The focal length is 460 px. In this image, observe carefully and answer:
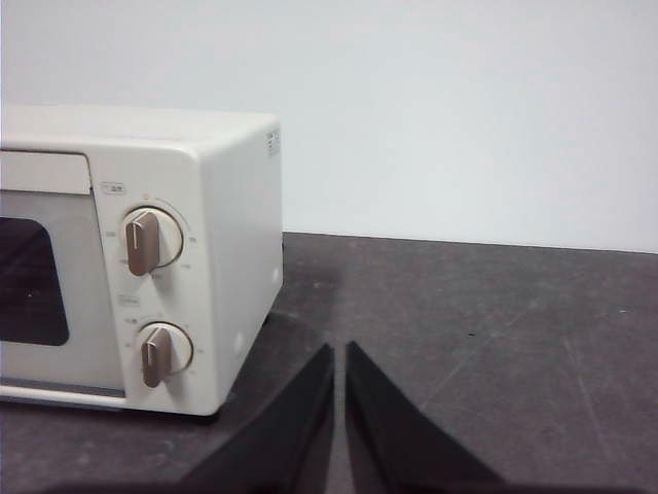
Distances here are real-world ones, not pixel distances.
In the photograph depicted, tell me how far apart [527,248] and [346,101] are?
0.357m

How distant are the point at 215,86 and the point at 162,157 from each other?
474mm

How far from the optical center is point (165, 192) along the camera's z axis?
0.258m

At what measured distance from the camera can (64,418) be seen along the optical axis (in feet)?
1.116

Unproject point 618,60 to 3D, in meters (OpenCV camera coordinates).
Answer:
(0.381, -0.251, 0.630)

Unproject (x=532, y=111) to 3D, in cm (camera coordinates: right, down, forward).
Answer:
(27.7, -19.0, 66.2)

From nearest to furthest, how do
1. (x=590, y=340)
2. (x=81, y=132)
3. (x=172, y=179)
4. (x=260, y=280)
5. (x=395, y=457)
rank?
(x=395, y=457) < (x=172, y=179) < (x=81, y=132) < (x=260, y=280) < (x=590, y=340)

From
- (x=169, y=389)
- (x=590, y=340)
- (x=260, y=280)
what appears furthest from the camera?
(x=590, y=340)

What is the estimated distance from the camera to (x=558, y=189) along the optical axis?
0.696 meters

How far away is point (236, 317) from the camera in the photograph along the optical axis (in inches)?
13.12

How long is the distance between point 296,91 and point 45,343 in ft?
1.598

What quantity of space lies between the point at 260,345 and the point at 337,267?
0.692 feet

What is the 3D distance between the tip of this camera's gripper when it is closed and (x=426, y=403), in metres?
0.276

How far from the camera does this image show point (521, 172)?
0.692m

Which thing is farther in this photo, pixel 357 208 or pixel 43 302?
pixel 357 208

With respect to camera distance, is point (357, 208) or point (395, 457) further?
point (357, 208)

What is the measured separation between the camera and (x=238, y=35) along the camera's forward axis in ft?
2.145

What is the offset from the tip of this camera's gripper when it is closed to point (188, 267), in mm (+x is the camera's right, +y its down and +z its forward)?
(-88, -17, 150)

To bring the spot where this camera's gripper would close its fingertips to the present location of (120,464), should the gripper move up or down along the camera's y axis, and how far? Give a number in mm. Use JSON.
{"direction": "down", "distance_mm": 113}

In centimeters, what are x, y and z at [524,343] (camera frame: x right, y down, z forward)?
(18.6, 9.7, 46.2)

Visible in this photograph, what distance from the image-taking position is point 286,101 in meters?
0.681

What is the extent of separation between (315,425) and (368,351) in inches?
14.25

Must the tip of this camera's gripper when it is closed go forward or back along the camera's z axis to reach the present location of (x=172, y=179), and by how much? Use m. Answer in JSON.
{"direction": "forward", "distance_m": 0.132}

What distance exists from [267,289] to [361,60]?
390mm

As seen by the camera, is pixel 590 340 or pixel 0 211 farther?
pixel 590 340

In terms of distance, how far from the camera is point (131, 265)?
0.841 ft

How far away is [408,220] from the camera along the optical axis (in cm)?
73.4
